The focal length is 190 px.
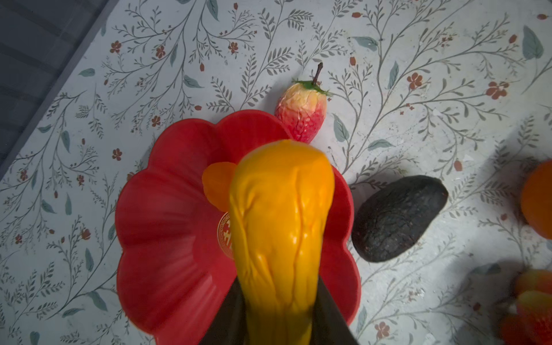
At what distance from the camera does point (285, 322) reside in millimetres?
68

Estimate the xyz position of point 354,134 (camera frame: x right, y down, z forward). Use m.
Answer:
(0.088, -0.040, 0.218)

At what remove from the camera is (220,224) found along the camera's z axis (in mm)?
239

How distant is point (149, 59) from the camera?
27.0cm

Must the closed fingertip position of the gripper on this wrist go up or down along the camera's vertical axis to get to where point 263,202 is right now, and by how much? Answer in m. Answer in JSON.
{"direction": "up", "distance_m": 0.041}

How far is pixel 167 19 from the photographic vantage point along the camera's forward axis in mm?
267

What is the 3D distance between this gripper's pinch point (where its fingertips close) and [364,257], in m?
0.118

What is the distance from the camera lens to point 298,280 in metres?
0.067

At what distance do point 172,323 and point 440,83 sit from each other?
14.45 inches

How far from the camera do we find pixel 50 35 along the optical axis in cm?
28.9

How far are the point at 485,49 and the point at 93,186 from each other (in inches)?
19.84

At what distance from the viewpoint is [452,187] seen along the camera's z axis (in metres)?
0.199

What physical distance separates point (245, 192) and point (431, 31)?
26.9cm

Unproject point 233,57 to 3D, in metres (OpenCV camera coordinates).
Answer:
(-0.054, -0.138, 0.247)

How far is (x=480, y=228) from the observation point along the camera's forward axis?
0.633 ft

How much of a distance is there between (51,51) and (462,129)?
0.567 metres

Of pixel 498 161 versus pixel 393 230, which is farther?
pixel 498 161

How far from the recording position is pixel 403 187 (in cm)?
17.5

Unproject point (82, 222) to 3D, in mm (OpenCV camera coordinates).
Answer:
(-282, 67, 280)

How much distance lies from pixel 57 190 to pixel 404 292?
481mm

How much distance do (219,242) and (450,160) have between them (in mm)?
270

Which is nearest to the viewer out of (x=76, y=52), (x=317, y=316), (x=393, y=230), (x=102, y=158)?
(x=317, y=316)

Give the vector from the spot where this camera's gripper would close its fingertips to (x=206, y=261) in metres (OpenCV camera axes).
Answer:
(-0.086, 0.052, 0.146)

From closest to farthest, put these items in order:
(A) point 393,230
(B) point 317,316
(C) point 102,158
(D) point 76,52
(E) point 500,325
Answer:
(B) point 317,316
(A) point 393,230
(E) point 500,325
(C) point 102,158
(D) point 76,52

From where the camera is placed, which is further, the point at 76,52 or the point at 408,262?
the point at 76,52

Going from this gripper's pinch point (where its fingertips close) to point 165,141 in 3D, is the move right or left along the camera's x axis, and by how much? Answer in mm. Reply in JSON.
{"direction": "left", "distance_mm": 116}
